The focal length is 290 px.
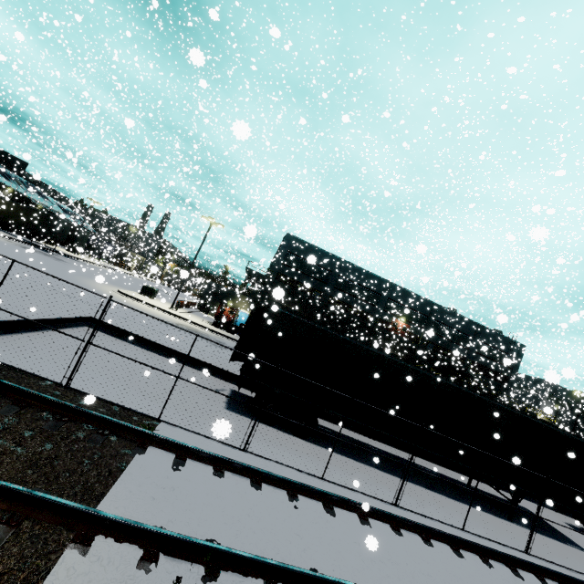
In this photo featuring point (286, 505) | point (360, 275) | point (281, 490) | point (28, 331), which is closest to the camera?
point (286, 505)

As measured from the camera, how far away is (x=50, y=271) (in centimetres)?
2228

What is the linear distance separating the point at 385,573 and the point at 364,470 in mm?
5712

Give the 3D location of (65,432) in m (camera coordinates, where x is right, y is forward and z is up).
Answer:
(-3.67, 4.73, -2.27)

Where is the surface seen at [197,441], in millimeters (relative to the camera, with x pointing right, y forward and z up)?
(-2004, 6195, -3165)

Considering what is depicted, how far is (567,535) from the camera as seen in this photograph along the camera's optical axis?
12586 millimetres

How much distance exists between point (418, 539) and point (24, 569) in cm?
658

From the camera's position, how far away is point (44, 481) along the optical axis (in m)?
3.65

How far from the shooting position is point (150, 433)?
5.29 meters

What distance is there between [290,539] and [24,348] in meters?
8.46

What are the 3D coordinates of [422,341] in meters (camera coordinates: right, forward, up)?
(19.17, 42.75, -7.28)

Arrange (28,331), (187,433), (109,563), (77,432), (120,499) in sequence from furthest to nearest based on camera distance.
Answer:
(28,331), (187,433), (77,432), (120,499), (109,563)

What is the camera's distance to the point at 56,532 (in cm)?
308

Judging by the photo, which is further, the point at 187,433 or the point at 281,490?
the point at 187,433

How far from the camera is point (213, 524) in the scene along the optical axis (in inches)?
161

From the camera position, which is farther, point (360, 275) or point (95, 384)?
point (360, 275)

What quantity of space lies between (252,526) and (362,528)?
8.14ft

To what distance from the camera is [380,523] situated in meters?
5.98

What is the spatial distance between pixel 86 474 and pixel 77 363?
3.05 meters

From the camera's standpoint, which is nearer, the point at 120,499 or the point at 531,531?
the point at 120,499

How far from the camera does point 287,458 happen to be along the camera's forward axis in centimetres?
757

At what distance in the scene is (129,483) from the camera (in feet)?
13.8

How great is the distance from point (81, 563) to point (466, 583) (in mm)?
6330
